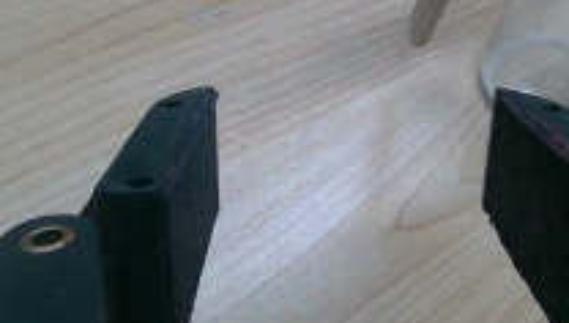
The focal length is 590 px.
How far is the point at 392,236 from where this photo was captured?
0.556 feet

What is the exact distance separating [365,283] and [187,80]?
0.291 feet

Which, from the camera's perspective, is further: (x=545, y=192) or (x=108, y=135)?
(x=108, y=135)

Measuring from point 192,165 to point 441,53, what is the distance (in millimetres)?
165

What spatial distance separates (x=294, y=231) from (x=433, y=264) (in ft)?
0.129

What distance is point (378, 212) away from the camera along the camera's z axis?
174 millimetres

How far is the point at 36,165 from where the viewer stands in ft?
0.553

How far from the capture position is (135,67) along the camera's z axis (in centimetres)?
19.8

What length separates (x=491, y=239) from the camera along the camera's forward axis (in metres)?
0.173

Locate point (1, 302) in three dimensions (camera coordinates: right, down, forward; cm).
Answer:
(-2.7, 1.3, 5.8)

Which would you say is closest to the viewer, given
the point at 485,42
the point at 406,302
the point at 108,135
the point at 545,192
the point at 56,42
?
the point at 545,192

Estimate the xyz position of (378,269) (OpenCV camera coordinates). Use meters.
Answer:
(0.025, 0.029, 0.163)

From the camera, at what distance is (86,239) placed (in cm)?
6.7

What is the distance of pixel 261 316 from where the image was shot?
0.491 feet

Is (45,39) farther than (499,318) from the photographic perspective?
Yes

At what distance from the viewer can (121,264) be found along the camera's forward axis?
0.240 feet

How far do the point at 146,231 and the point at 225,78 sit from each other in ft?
0.440

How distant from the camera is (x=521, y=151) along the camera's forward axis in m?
0.090

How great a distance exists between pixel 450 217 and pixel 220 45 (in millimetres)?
99

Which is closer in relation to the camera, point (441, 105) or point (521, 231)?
point (521, 231)

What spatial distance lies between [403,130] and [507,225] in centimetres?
10.2

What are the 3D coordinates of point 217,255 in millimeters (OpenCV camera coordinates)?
(-17, 24, 159)

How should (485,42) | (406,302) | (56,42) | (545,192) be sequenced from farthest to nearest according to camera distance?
(485,42)
(56,42)
(406,302)
(545,192)
